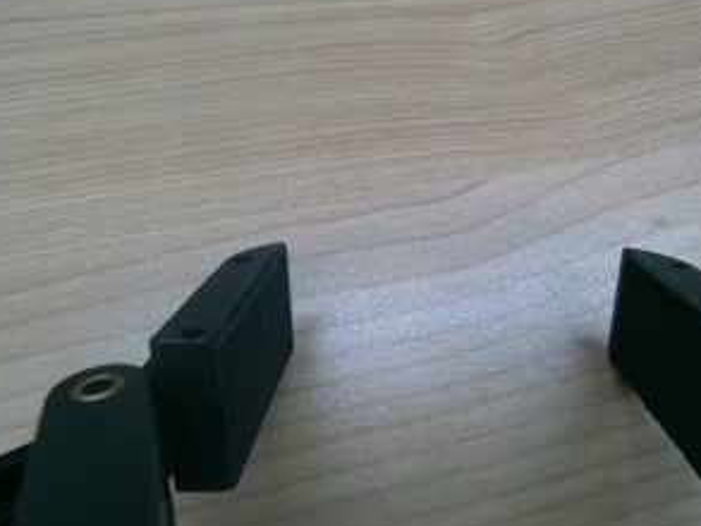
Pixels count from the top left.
### In this picture, how far from the camera is point (372, 508)? A rough figure will do.
That's 9 cm.

### closer one? point (367, 125) / point (400, 276)
I'd say point (400, 276).

### Can you measure point (625, 17) to point (372, 508)? A rough figure will do.
About 15 cm apart.

### Compared to point (563, 190), how much farther from the lens is point (625, 17)? A rough figure will do.
It's 3 cm deeper.

